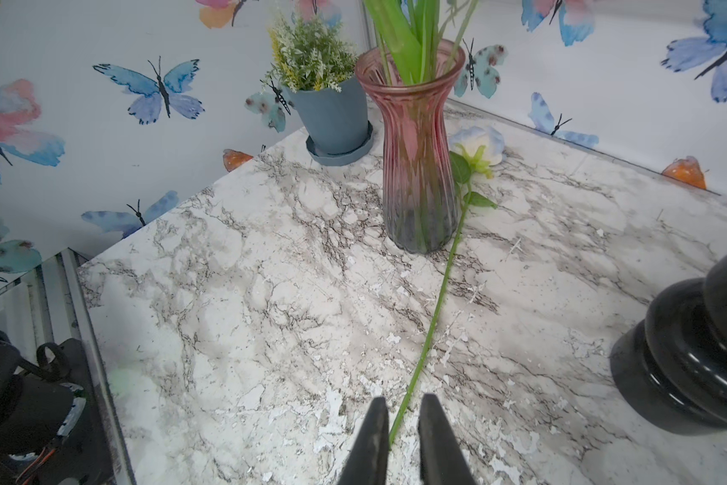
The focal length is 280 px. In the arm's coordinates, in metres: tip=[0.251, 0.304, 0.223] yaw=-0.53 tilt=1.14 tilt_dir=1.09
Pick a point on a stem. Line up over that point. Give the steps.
Stem: pixel (434, 319)
Going straight down, the gripper lands at: (421, 467)
Gap right in the image ≈ 0.022 m
Gap up in the image ≈ 0.131 m
Image right, in the arm's axes = (cos(yaw), sin(yaw)) = (cos(-0.53), sin(-0.53)) = (0.863, -0.506)
Image up, in the arm's axes = (-sin(yaw), cos(yaw)) = (0.506, 0.863)
Move = gap right × image right + gap up × image up = 0.022 × (0.863, -0.506) + 0.131 × (0.506, 0.863) = (0.085, 0.102) m
Target = tip + move = (0.251, 0.304) + (0.085, 0.102) = (0.336, 0.406) m
Distance to move = √(0.085² + 0.102²) = 0.133 m
Lined up to begin with (within 0.02 m)? 0.133 ≥ 0.02, so no
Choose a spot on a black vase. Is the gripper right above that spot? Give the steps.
Black vase: pixel (705, 365)
Going straight down, the gripper lands at: (421, 467)
Gap right in the image ≈ 0.199 m
Gap up in the image ≈ 0.047 m
Image right, in the arm's axes = (cos(yaw), sin(yaw)) = (cos(-0.53), sin(-0.53)) = (0.863, -0.506)
Image up, in the arm's axes = (-sin(yaw), cos(yaw)) = (0.506, 0.863)
Move = gap right × image right + gap up × image up = 0.199 × (0.863, -0.506) + 0.047 × (0.506, 0.863) = (0.196, -0.060) m
Target = tip + move = (0.251, 0.304) + (0.196, -0.060) = (0.447, 0.244) m
Distance to move = √(0.196² + (-0.060)²) = 0.205 m
Lined up (within 0.02 m)? 0.205 ≥ 0.02, so no
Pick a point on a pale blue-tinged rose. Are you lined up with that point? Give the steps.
Pale blue-tinged rose: pixel (477, 143)
Going straight down, the gripper lands at: (421, 467)
Gap right in the image ≈ 0.105 m
Gap up in the image ≈ 0.379 m
Image right, in the arm's axes = (cos(yaw), sin(yaw)) = (cos(-0.53), sin(-0.53)) = (0.863, -0.506)
Image up, in the arm's axes = (-sin(yaw), cos(yaw)) = (0.506, 0.863)
Move = gap right × image right + gap up × image up = 0.105 × (0.863, -0.506) + 0.379 × (0.506, 0.863) = (0.282, 0.274) m
Target = tip + move = (0.251, 0.304) + (0.282, 0.274) = (0.533, 0.578) m
Distance to move = √(0.282² + 0.274²) = 0.393 m
Lined up (within 0.02 m)? 0.393 ≥ 0.02, so no
